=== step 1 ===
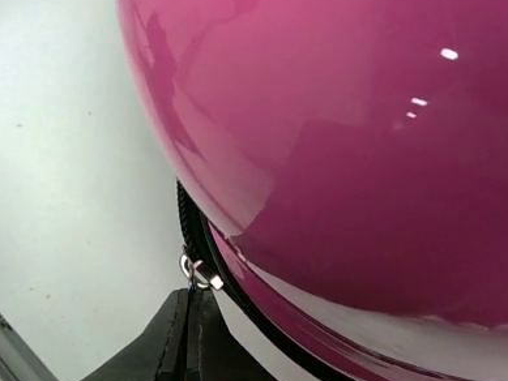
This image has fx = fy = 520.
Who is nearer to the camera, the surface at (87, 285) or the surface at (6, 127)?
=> surface at (87, 285)
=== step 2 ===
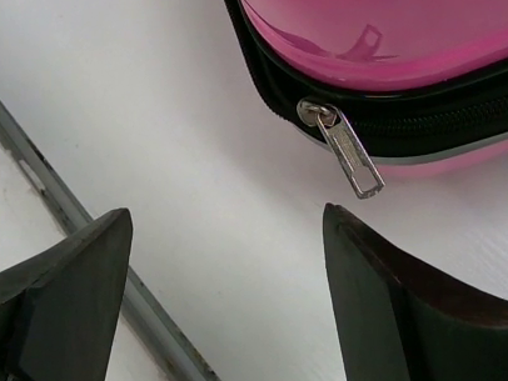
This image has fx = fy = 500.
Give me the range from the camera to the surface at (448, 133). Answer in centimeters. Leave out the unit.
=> 17.2
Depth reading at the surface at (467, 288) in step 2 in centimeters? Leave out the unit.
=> 8.8
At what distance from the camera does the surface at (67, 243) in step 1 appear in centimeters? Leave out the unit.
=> 28.4
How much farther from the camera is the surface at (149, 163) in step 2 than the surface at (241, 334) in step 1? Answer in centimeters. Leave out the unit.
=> 10.8
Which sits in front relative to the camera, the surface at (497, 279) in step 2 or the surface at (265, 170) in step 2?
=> surface at (497, 279) in step 2
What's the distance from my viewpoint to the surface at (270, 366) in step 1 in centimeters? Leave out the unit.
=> 23.2
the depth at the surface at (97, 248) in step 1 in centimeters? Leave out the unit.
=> 27.8
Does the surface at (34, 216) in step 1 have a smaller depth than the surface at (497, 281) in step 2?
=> No
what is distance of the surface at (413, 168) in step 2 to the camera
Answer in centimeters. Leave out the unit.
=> 27.2
